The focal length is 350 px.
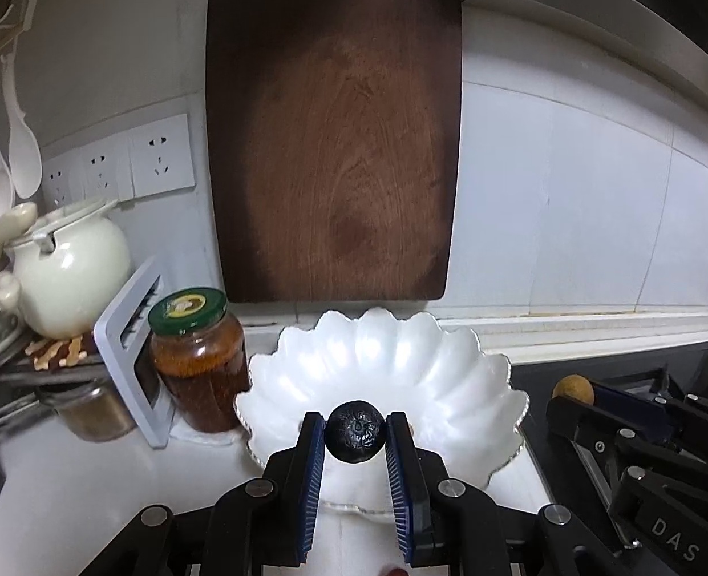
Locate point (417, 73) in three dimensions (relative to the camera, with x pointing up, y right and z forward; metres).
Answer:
(0.226, 0.065, 0.313)

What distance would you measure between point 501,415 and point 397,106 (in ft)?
1.096

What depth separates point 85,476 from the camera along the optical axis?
271 millimetres

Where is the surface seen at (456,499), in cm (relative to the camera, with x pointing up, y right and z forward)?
(-4.6, 2.3, 6.6)

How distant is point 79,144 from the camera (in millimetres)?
328

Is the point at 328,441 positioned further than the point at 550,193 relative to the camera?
No

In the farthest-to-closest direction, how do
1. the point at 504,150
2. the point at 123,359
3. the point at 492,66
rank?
1. the point at 504,150
2. the point at 492,66
3. the point at 123,359

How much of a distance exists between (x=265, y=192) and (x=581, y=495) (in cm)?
46.2

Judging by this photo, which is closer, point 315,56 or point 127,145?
point 315,56

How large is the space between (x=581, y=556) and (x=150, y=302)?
431 millimetres

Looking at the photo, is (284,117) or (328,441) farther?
(284,117)

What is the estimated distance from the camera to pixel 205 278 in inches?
17.08

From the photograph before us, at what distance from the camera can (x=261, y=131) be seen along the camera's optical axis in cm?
33.3

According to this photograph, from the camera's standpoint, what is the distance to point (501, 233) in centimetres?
42.8

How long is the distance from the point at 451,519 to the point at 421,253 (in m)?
0.354

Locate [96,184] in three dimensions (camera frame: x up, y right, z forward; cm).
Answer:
(14.8, -33.2, 35.3)

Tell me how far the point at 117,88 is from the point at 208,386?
378mm

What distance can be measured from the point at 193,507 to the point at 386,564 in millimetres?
189

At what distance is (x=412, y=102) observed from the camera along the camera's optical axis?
0.327 metres

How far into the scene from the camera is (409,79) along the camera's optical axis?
12.41 inches

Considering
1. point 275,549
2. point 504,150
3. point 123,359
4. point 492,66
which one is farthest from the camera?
point 504,150

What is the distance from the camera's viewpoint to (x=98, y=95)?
0.305m

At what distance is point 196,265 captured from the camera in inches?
16.73
